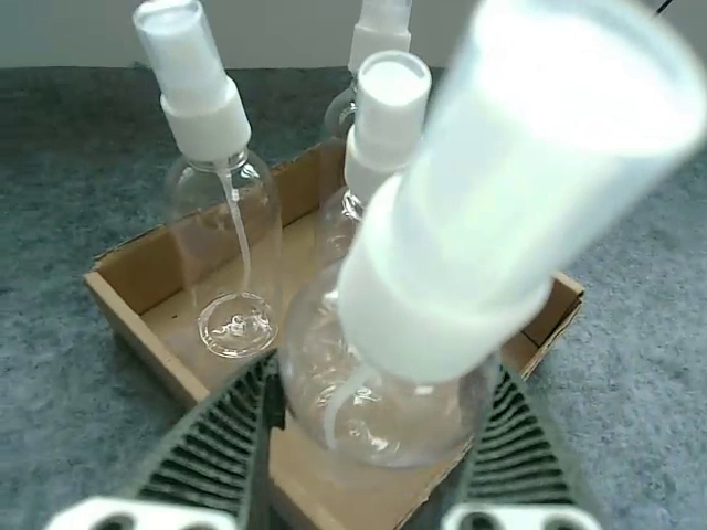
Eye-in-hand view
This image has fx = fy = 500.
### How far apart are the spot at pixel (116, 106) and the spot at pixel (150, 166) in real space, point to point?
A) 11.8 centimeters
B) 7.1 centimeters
B

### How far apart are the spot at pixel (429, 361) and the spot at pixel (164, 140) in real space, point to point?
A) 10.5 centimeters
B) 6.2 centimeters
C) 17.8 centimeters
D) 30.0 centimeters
D

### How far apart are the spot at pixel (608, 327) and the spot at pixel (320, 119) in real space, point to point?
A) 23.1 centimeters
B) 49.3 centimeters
A

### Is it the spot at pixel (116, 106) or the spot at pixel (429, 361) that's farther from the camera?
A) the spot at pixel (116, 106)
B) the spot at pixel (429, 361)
A

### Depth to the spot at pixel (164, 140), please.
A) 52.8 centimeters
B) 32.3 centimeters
B

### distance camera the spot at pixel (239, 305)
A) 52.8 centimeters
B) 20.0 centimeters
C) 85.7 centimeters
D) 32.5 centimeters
B

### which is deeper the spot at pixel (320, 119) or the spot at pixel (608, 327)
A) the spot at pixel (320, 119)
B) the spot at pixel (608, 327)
A

